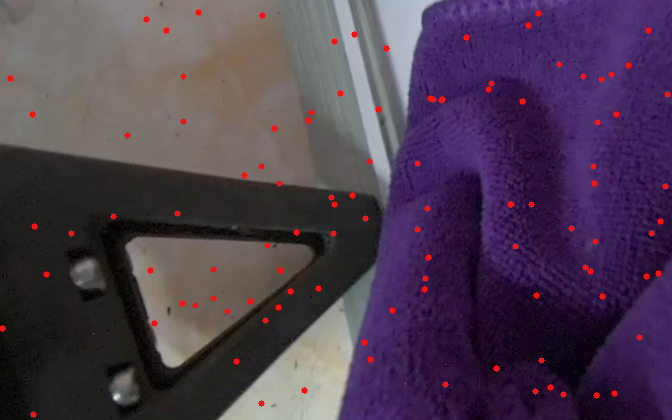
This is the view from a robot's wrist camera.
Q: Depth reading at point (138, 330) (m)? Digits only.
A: 0.132
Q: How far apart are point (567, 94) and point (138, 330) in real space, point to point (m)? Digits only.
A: 0.102
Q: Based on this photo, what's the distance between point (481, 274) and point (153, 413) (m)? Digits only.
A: 0.071
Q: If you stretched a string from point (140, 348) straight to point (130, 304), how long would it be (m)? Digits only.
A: 0.009
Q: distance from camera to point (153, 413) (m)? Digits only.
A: 0.126
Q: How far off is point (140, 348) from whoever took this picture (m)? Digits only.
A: 0.130
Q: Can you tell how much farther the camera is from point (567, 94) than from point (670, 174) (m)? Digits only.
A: 0.023
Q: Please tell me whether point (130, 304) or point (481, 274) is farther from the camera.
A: point (130, 304)
